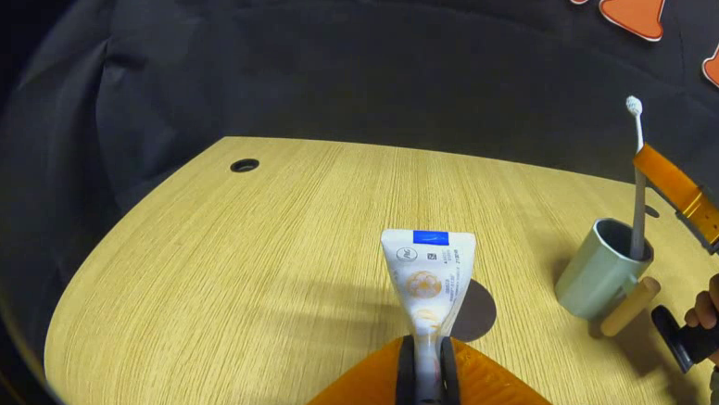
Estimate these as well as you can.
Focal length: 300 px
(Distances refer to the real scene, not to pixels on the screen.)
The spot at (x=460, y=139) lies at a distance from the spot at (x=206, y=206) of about 21 inches.
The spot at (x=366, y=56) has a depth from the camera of 20 inches.
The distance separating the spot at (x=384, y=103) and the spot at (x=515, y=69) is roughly 11 inches.
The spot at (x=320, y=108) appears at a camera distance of 24 inches.
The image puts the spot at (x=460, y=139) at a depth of 24 inches.
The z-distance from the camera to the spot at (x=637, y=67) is 14 inches.
